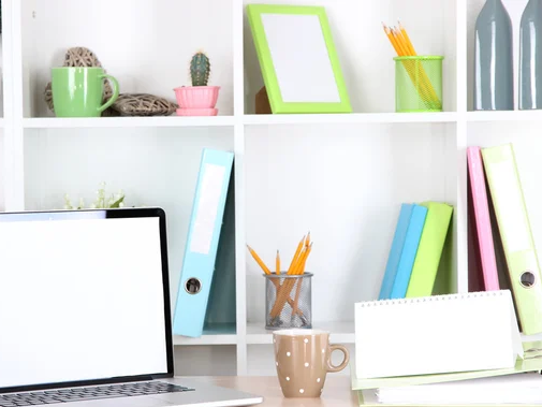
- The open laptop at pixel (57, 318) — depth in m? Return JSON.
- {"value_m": 1.97}
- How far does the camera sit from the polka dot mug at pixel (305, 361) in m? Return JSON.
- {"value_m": 1.91}
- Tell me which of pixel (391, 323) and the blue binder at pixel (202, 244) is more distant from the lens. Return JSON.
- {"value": "blue binder at pixel (202, 244)"}
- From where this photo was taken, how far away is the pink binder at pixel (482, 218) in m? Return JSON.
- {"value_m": 2.33}
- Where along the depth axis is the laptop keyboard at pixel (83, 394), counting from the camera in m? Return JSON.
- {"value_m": 1.90}
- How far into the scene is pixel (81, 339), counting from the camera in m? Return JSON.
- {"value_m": 1.98}
